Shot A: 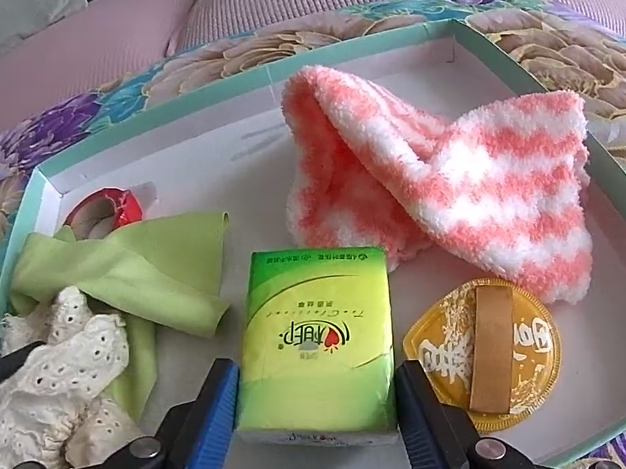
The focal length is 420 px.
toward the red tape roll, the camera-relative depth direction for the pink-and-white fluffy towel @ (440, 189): farther
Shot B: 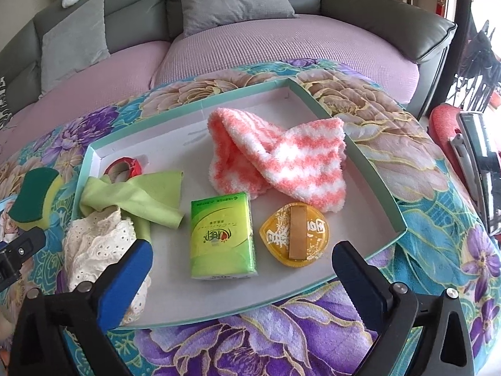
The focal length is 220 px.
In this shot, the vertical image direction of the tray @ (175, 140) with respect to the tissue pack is up.
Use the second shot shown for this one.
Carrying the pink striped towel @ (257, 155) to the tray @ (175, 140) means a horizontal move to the left in the frame.
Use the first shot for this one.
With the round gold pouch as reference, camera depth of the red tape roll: farther.
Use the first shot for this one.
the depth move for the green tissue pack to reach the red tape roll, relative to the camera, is farther
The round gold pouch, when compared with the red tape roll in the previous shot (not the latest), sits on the right.
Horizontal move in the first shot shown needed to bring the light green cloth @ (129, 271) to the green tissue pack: right.
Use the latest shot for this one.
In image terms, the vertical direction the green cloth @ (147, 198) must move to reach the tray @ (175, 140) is up.
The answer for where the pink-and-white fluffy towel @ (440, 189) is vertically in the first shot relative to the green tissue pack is up.
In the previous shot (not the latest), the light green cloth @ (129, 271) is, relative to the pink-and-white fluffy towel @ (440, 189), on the left.
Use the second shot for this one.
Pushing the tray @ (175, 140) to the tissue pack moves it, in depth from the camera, closer
